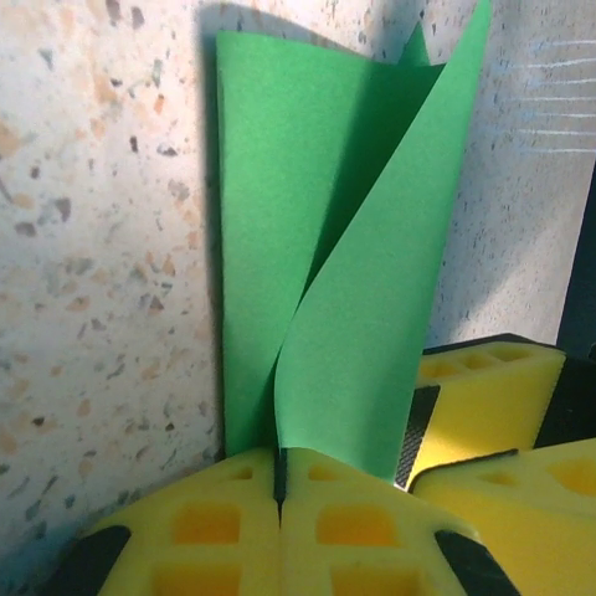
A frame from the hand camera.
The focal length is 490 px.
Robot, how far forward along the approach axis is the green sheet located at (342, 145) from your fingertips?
1.0 inches
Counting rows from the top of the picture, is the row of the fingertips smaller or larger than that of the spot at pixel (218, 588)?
Smaller
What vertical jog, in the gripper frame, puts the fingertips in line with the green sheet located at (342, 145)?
Up: 2.3 inches
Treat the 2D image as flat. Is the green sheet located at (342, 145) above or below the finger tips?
Above
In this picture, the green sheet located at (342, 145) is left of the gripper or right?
Right
